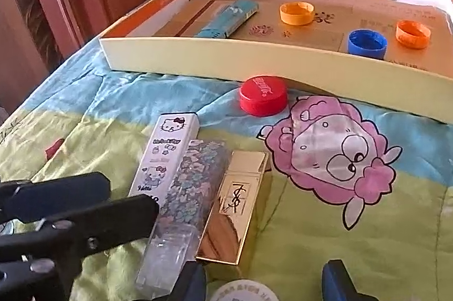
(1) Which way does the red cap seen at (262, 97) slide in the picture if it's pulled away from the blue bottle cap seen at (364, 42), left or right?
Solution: left
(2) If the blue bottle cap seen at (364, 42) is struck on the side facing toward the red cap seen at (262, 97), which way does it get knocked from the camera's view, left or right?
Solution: right
